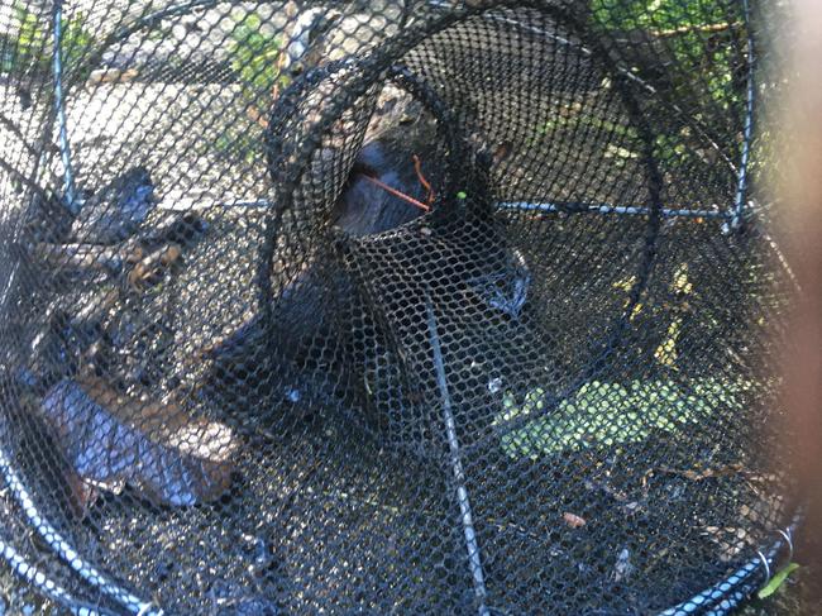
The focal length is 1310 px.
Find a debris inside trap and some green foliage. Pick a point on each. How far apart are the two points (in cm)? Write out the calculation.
Debris inside trap: pixel (139, 444), depth ≈ 70.4 cm
Green foliage: pixel (613, 414), depth ≈ 73.8 cm
Difference in the image plane ≈ 26.1 cm
Depth difference = 73.8 − 70.4 = 3.4 cm
Straight-line distance = √(difference in the image plane² + depth difference²) = √(26.1² + 3.4²) = 26.3 cm
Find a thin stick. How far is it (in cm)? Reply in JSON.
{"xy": [397, 192], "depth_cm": 81.8}
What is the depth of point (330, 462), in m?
0.718
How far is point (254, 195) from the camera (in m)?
0.664
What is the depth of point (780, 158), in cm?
67.5
